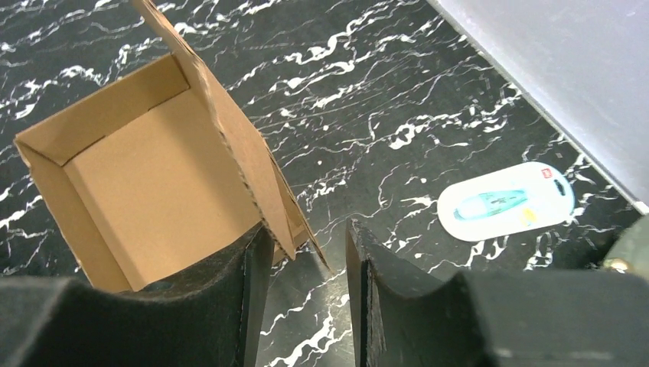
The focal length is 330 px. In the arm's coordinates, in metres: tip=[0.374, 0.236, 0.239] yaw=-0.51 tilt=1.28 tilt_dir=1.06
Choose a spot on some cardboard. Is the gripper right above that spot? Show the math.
Cardboard: pixel (156, 173)
Spot straight below the gripper: (311, 286)
Error right in the image ≈ -0.184 m
Error up in the image ≈ 0.128 m
Image right, in the arm's axes = (cos(yaw), sin(yaw)) = (cos(-0.51), sin(-0.51)) = (0.873, -0.488)
Image up, in the arm's axes = (-sin(yaw), cos(yaw)) = (0.488, 0.873)
Move = error right * image right + error up * image up = -0.184 * (0.873, -0.488) + 0.128 * (0.488, 0.873) = (-0.098, 0.202) m
New position = tip + move = (0.374, 0.236) + (-0.098, 0.202) = (0.276, 0.438) m
Length of the move = sqrt((-0.098)^2 + 0.202^2) = 0.225 m
Lined up (within 0.02 m)? 0.225 >= 0.02, so no
